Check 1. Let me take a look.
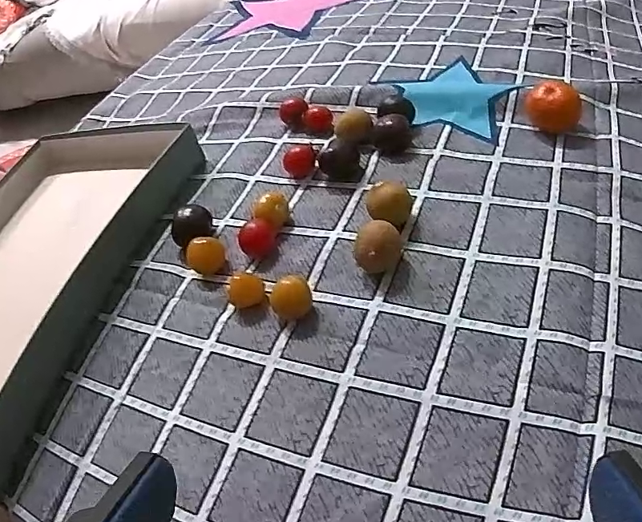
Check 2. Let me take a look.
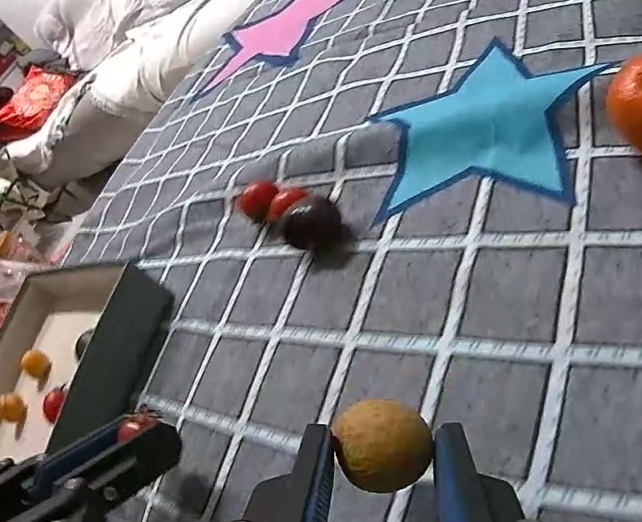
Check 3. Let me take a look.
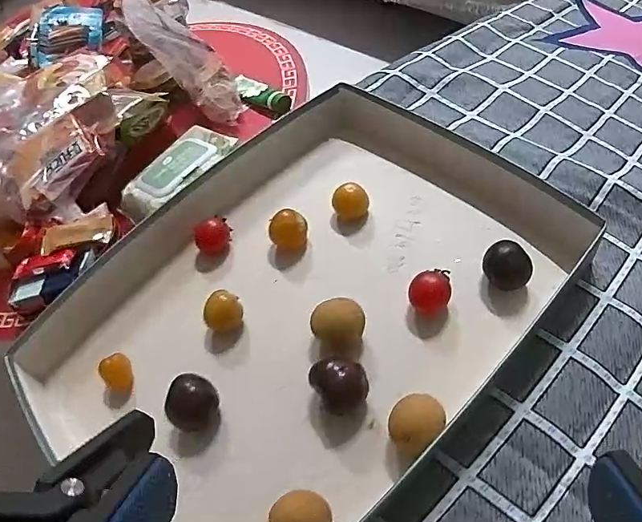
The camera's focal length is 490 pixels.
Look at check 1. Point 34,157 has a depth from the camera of 0.43 m.
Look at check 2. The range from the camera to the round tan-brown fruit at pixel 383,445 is 0.11 m.
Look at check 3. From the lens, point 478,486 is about 0.20 m away.
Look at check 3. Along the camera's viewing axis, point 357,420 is 0.23 m out.
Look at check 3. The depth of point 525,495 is 0.19 m.
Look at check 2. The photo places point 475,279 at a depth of 0.17 m.
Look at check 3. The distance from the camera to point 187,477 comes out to 0.22 m.
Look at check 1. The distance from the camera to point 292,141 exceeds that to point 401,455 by 0.17 m.
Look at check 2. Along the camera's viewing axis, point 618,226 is 0.14 m out.
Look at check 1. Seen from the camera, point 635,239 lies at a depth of 0.23 m.
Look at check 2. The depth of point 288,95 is 0.34 m.
